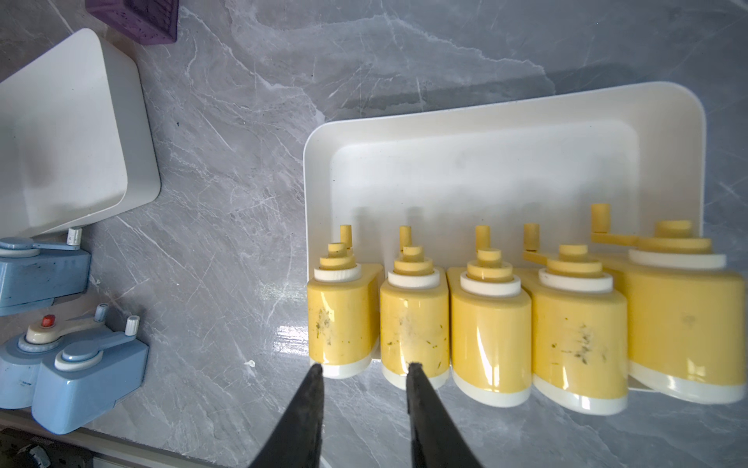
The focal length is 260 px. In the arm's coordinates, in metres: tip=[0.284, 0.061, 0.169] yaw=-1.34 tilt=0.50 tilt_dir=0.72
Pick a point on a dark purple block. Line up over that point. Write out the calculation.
Dark purple block: at (144, 20)
Spot straight below the gripper: (396, 312)
Gap right in the picture ≈ -0.281 m
Gap up in the picture ≈ 0.251 m
Picture right, in the arm's axes = (cos(yaw), sin(yaw)) = (cos(-1.34), sin(-1.34)) = (0.229, -0.973)
Picture up, in the arm's axes = (-sin(yaw), cos(yaw)) = (0.973, 0.229)
Move = gap right × picture right + gap up × picture up = -0.281 × (0.229, -0.973) + 0.251 × (0.973, 0.229) = (0.180, 0.331) m
Target = tip + move = (0.284, 0.061) + (0.180, 0.331) = (0.464, 0.392) m
Distance to move = √(0.180² + 0.331²) = 0.377 m
Lined up already (within 0.02 m)? 0.377 ≥ 0.02, so no
